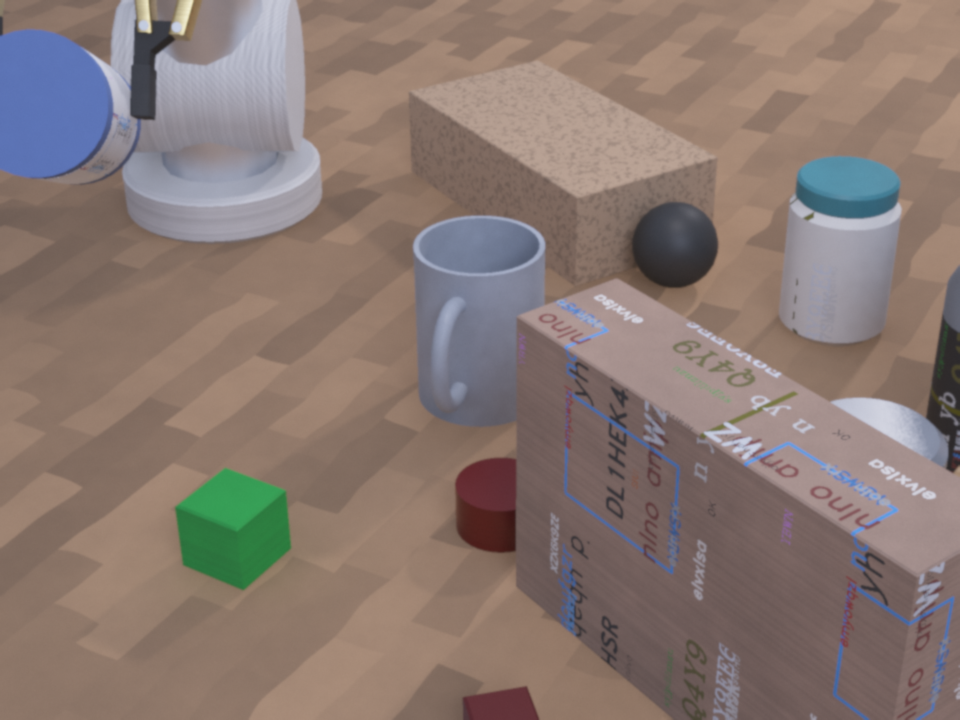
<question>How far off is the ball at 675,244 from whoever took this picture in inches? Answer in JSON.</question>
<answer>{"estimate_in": 40.2}</answer>
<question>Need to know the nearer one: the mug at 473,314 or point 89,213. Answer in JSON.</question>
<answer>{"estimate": "mug at 473,314"}</answer>
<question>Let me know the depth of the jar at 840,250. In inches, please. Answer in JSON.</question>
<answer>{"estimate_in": 37.4}</answer>
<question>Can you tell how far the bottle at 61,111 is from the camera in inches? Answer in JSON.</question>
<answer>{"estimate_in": 26.5}</answer>
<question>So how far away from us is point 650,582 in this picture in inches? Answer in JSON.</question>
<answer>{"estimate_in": 27.3}</answer>
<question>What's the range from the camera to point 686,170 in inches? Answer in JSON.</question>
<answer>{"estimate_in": 42.1}</answer>
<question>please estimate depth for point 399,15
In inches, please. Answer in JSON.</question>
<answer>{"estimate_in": 60.2}</answer>
